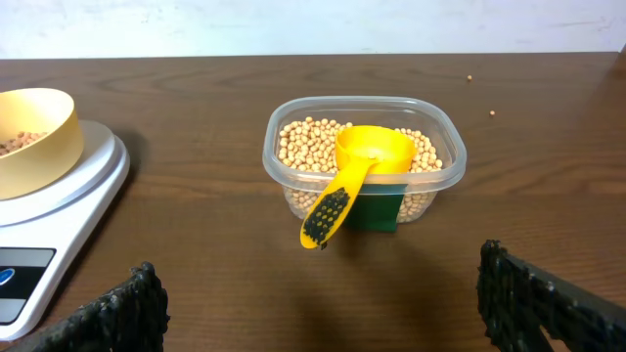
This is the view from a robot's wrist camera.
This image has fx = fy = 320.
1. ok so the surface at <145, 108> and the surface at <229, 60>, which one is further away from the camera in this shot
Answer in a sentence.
Measured from the camera, the farther of the surface at <145, 108> and the surface at <229, 60> is the surface at <229, 60>.
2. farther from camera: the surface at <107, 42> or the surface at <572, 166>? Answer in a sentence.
Checking the surface at <107, 42> against the surface at <572, 166>, the farther from the camera turns out to be the surface at <107, 42>.
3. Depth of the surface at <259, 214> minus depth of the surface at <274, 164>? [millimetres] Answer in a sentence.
The depth of the surface at <259, 214> minus the depth of the surface at <274, 164> comes out to 59 mm.
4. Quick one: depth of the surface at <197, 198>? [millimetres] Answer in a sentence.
Seen from the camera, the surface at <197, 198> lies at a depth of 311 mm.
